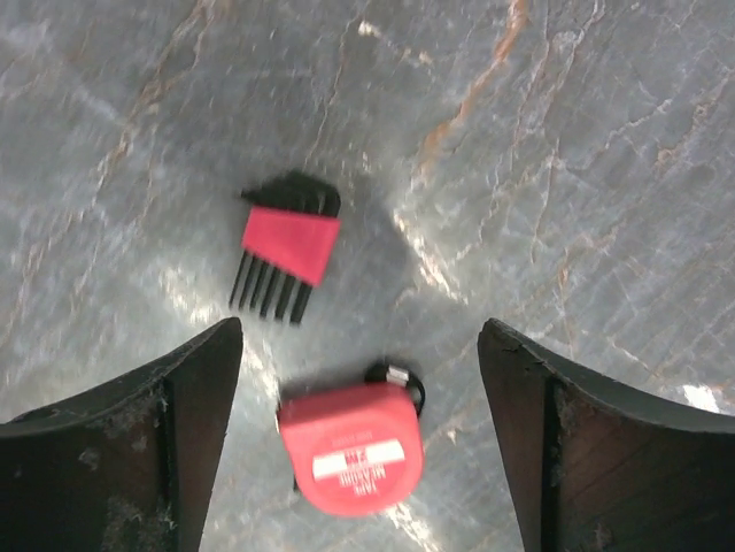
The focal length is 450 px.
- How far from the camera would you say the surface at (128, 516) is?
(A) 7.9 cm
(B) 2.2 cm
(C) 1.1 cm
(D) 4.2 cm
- A
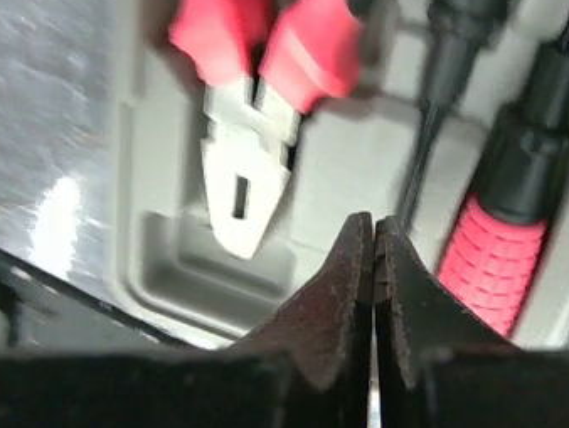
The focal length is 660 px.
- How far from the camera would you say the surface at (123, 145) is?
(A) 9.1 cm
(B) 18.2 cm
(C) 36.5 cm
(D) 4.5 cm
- B
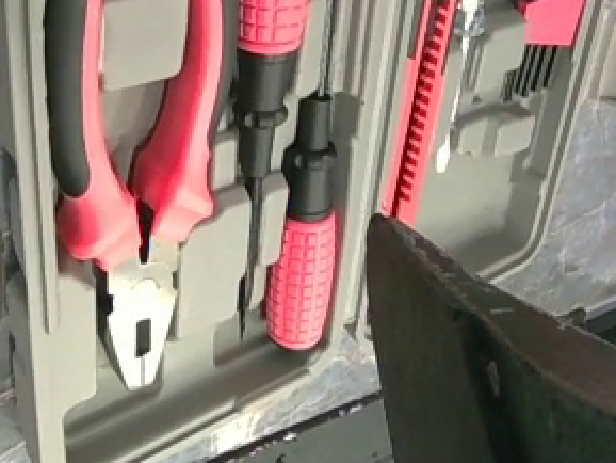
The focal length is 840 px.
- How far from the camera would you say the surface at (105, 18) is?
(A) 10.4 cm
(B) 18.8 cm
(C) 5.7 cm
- B
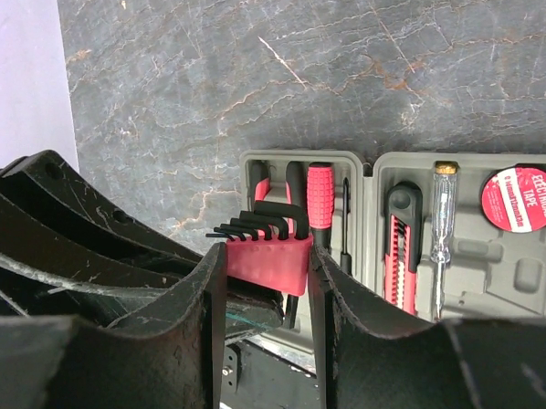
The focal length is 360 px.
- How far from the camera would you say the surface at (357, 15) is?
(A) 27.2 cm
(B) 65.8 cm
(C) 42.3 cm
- A
